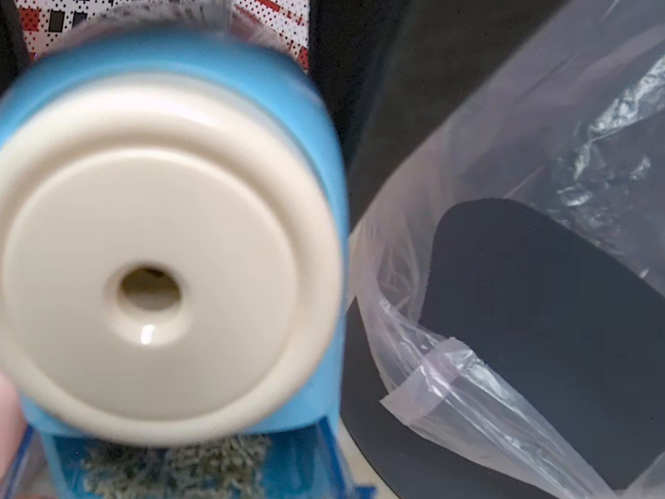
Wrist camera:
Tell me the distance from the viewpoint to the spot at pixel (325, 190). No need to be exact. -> The spot at pixel (325, 190) sits 7 centimetres from the camera.
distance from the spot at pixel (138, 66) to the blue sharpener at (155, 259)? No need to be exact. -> As the crow flies, the spot at pixel (138, 66) to the blue sharpener at (155, 259) is 2 centimetres.
